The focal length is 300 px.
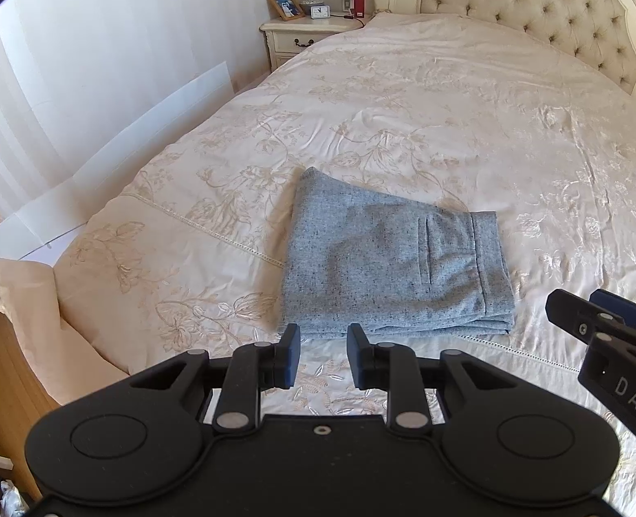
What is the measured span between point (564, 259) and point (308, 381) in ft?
1.536

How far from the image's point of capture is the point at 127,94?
3.218 feet

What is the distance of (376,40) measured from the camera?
936 millimetres

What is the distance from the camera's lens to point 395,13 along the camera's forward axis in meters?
1.223

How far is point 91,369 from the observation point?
324mm

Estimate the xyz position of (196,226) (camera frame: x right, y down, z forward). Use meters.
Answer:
(-0.204, -0.053, 0.479)

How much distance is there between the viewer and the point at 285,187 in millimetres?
512

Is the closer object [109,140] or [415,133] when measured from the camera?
[415,133]

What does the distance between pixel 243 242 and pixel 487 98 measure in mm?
804

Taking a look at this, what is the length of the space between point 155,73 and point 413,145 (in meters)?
1.227

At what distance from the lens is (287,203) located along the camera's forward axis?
1.620 feet

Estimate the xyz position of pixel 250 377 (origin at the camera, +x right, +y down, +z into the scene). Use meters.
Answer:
(-0.019, 0.034, 0.080)

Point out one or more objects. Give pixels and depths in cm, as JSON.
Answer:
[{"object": "grey flecked pants", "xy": [385, 263], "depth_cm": 39.6}, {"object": "cream bedspread", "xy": [401, 116], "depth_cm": 62.0}]

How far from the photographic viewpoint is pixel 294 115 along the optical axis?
637mm

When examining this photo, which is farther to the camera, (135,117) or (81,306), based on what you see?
(135,117)

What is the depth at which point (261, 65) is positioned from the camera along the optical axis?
1.653 meters

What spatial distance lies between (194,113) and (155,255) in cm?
124.6

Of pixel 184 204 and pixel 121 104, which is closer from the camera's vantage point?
pixel 184 204
